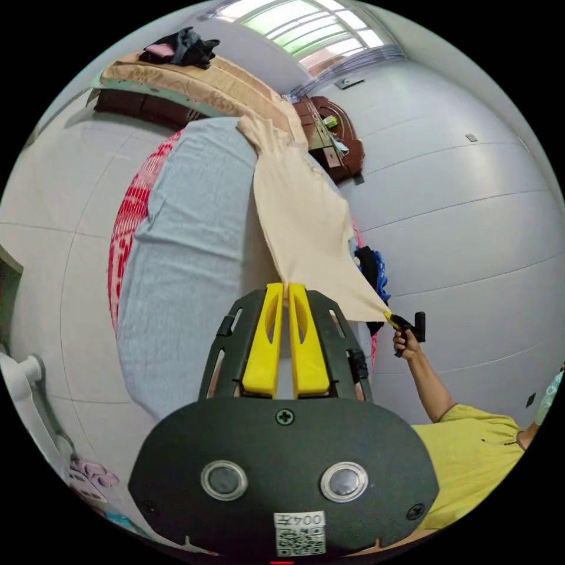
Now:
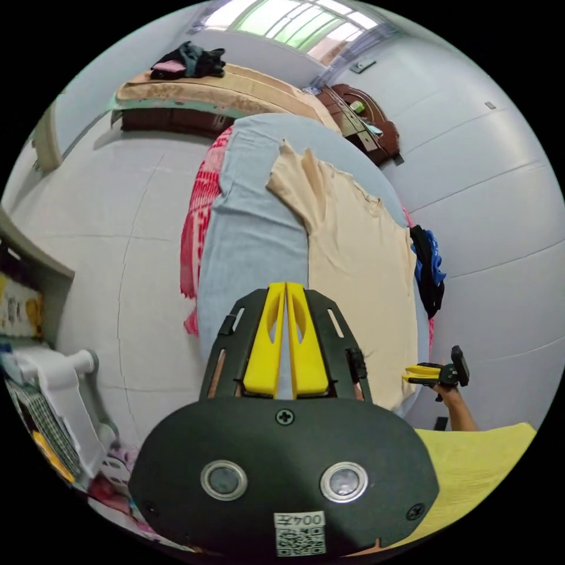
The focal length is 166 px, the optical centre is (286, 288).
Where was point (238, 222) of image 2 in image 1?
[162, 253]
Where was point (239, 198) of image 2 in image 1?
[167, 222]
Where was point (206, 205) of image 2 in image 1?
[130, 231]
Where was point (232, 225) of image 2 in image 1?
[155, 257]
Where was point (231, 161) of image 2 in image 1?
[168, 175]
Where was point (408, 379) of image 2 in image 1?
hidden
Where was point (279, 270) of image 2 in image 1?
[206, 306]
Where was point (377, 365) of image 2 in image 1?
hidden
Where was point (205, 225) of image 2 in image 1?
[125, 256]
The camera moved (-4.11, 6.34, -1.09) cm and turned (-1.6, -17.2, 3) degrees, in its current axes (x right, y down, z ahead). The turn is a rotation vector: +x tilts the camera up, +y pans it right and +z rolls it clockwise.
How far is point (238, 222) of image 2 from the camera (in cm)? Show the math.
Same point in image 1: (162, 253)
Lens distortion: too large to triangulate
Depth by eye ≈ 27.8 cm
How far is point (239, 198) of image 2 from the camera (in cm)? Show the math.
Same point in image 1: (167, 222)
Lens distortion: too large to triangulate
Depth by eye ≈ 28.8 cm
